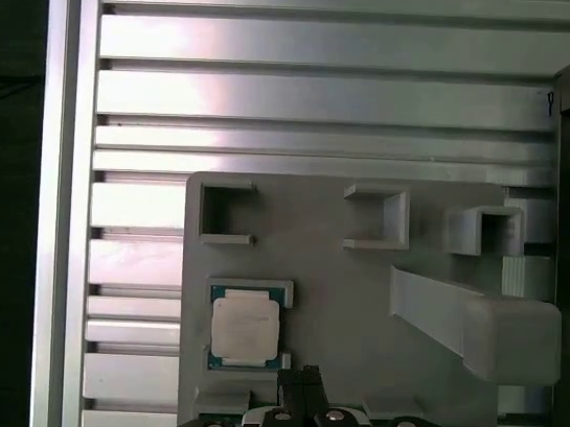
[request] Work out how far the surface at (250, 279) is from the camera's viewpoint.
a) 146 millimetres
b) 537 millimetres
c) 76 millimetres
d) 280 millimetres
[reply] d
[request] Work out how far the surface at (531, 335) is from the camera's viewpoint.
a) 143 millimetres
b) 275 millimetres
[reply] a
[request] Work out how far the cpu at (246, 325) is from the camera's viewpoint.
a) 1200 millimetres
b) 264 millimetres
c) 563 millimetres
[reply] b
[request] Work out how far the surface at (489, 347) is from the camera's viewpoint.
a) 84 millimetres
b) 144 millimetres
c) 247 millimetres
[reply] b
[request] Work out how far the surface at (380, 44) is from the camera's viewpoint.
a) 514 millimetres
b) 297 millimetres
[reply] b
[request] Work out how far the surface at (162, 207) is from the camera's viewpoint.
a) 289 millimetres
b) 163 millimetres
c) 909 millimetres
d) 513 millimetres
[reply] a
